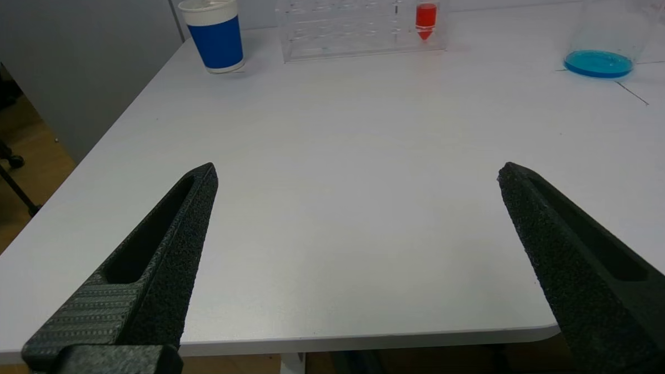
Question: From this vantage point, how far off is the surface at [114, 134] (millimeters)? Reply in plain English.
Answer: From the lens, the surface at [114, 134] is about 424mm away.

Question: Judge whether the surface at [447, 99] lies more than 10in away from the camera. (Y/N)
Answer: Y

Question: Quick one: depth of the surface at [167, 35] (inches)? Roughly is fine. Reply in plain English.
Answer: The distance between the lens and the surface at [167, 35] is 29in.

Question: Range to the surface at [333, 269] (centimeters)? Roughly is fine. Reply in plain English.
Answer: From the lens, the surface at [333, 269] is about 25cm away.

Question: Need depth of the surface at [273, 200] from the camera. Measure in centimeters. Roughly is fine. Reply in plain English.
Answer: The distance between the lens and the surface at [273, 200] is 31cm.

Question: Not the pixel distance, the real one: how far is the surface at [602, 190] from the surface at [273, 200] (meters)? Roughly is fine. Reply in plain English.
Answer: The segment joining the surface at [602, 190] and the surface at [273, 200] has a length of 0.27m.

